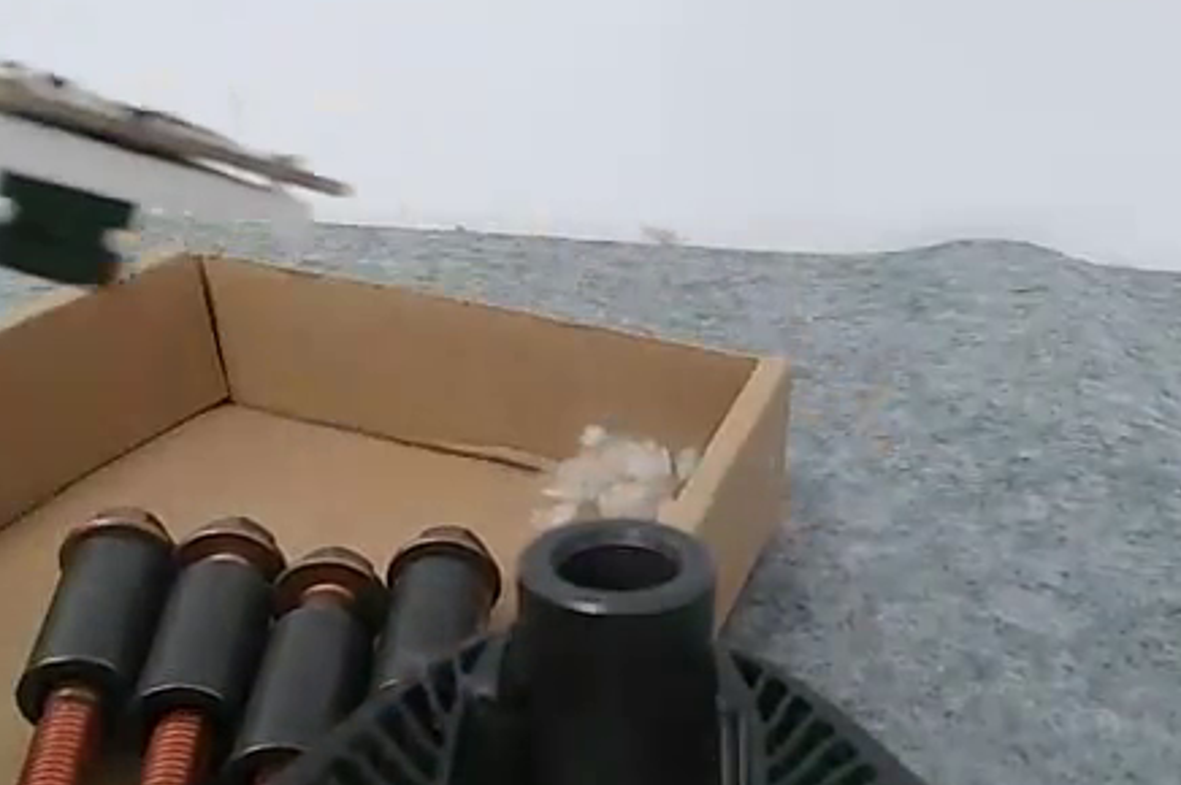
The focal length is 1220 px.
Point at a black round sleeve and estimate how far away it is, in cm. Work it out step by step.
Pixel: (616, 783)
Endpoints: (512, 725), (718, 717)
Size in the image = √((718 − 512)² + (725 − 717)²) = 206 px
Actual size ≈ 1.9 cm
Depth = focal length × actual size / size in the image = 1220 × 1.9 / 206 = 11.3 cm
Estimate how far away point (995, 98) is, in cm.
40.5
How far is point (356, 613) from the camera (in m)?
0.215
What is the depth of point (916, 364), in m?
0.345
